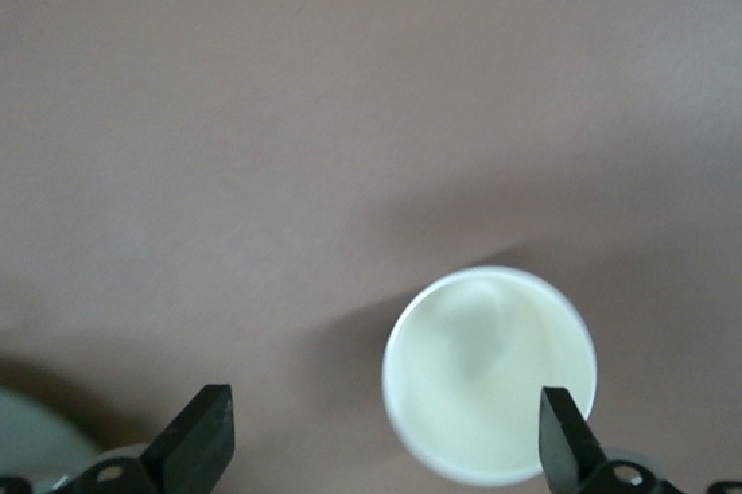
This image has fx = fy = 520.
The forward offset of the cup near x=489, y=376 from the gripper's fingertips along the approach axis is 0.103 m.
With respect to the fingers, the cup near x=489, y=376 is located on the right.
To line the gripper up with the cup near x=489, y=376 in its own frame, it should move 0.047 m right and 0.028 m down.
